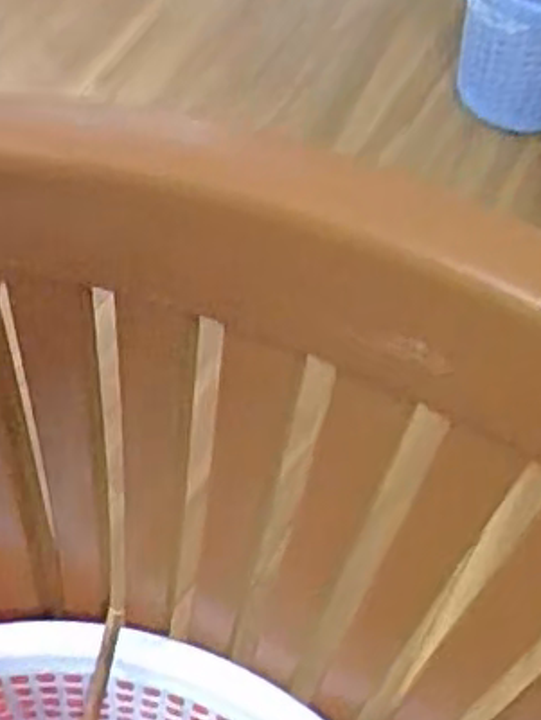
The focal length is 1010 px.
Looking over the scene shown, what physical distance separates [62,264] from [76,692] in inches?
11.15

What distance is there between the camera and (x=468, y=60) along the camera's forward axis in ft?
4.925

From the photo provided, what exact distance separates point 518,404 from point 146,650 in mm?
287

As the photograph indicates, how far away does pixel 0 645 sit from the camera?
52.2cm

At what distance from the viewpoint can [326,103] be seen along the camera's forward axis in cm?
199.6

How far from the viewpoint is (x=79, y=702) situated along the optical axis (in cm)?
54.6

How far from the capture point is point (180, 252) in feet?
1.149

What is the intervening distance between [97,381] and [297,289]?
0.124 meters

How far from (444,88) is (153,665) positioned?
142.9 cm

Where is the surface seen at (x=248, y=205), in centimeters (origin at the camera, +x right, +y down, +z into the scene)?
(-0.7, -4.8, 32.4)

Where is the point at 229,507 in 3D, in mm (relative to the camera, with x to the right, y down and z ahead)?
(-20, 71, 483)

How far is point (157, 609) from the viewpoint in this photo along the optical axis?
0.568m

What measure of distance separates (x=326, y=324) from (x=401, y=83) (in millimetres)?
1624

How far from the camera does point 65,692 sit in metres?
0.541

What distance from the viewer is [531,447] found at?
344mm

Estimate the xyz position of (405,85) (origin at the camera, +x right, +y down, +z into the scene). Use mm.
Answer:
(235, -485, 1879)

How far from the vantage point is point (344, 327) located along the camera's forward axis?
0.346 m

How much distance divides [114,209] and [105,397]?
0.118 m
